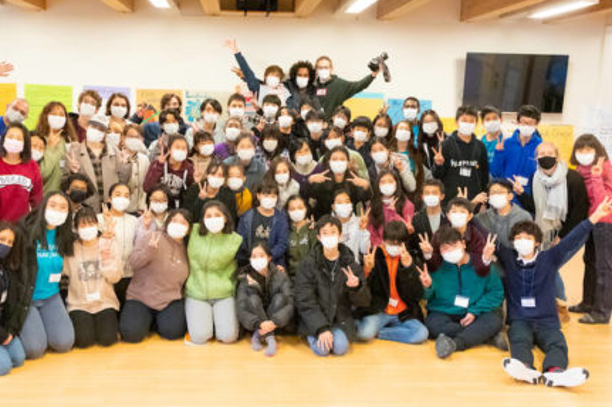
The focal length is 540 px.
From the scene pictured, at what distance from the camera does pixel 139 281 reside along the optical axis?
163 inches

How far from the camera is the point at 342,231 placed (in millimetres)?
4324

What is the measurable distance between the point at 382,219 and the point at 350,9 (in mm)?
3580

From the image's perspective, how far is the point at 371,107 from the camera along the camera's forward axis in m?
7.96

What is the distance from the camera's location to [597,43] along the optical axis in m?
8.18

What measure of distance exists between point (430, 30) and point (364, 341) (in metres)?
5.36

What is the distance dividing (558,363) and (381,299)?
1.28 metres

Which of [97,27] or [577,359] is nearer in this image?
[577,359]

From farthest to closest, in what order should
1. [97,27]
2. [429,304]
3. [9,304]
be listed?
[97,27] → [429,304] → [9,304]

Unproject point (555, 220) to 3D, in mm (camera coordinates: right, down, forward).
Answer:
(2117, 140, 4697)

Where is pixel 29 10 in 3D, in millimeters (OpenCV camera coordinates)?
(-3870, -2699, 7258)

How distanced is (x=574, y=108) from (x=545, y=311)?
531cm

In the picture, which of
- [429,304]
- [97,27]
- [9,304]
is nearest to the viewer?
[9,304]

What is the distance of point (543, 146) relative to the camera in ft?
15.1

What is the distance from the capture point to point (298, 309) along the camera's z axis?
4006 millimetres

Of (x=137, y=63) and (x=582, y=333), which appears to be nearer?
(x=582, y=333)

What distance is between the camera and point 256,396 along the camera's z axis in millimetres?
3348

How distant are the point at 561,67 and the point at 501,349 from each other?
552cm

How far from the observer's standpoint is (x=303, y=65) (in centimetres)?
571

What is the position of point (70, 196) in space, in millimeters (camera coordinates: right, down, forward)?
(-1756, -53, 3935)

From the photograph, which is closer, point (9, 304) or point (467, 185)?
point (9, 304)

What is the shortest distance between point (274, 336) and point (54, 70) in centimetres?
555

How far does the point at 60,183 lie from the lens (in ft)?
13.7
